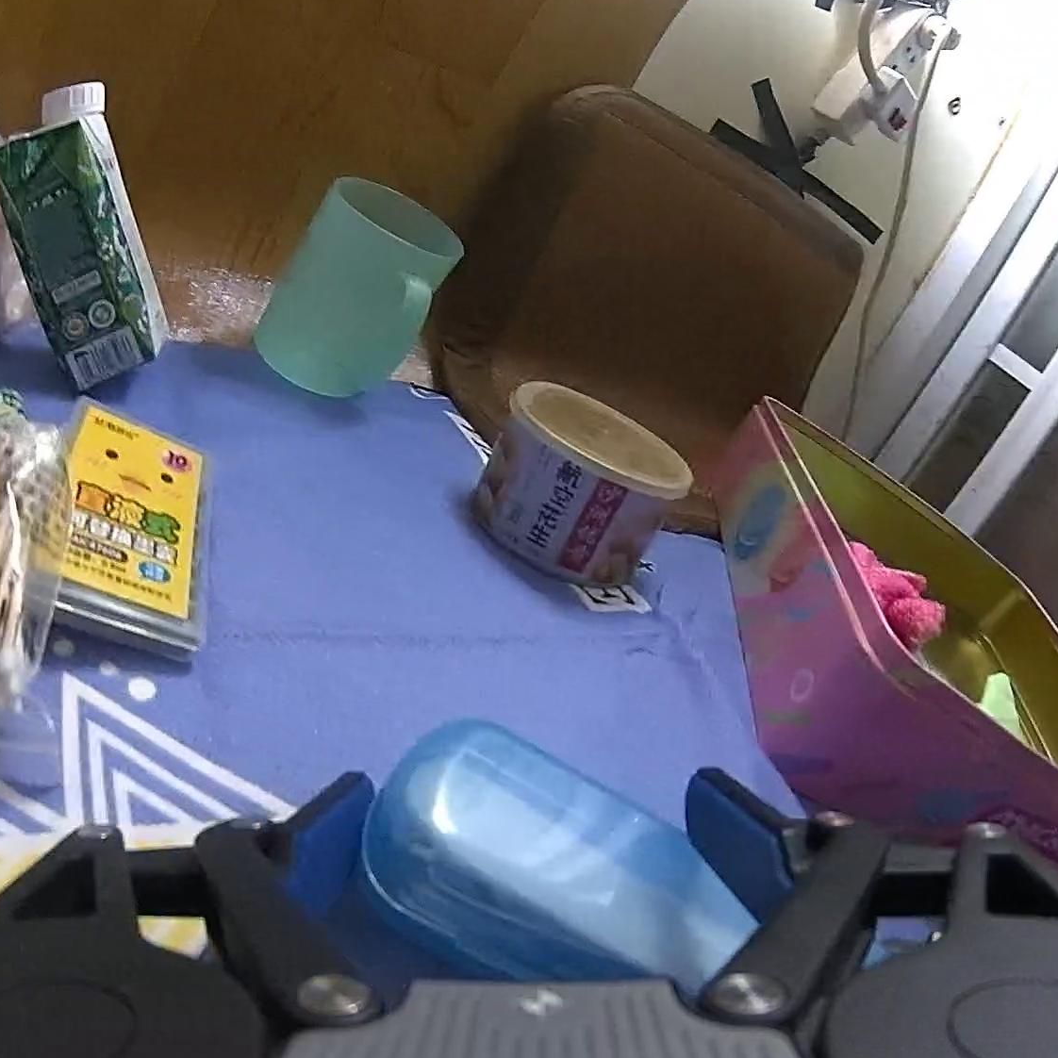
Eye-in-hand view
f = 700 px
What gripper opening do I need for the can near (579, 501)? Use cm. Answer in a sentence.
The true width of the can near (579, 501) is 7.5 cm.
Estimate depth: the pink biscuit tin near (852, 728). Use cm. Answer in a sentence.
From the lens, the pink biscuit tin near (852, 728) is about 23.0 cm away.
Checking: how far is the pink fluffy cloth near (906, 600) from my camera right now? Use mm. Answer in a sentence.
The pink fluffy cloth near (906, 600) lies at roughly 263 mm from the camera.
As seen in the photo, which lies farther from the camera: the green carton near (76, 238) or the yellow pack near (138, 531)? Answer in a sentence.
As for the green carton near (76, 238) and the yellow pack near (138, 531), the farther away is the green carton.
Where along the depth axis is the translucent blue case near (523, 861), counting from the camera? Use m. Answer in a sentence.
From the lens, the translucent blue case near (523, 861) is about 0.119 m away.
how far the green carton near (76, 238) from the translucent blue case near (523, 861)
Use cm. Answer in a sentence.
The direct distance between the green carton near (76, 238) and the translucent blue case near (523, 861) works out to 27.2 cm.
